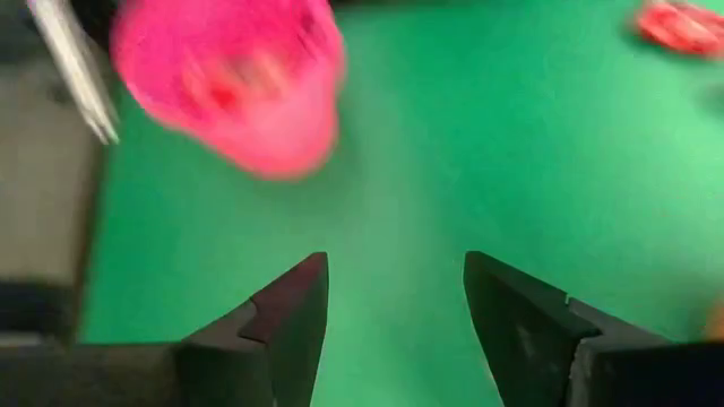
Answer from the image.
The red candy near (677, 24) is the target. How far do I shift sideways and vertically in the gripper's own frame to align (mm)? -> right by 274 mm and up by 94 mm
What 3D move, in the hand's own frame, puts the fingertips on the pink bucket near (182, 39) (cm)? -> left by 15.6 cm, up by 7.7 cm and forward by 21.4 cm
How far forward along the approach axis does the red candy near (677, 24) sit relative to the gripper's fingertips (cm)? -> approximately 27.9 cm
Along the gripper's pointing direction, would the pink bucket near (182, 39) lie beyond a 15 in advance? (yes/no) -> no
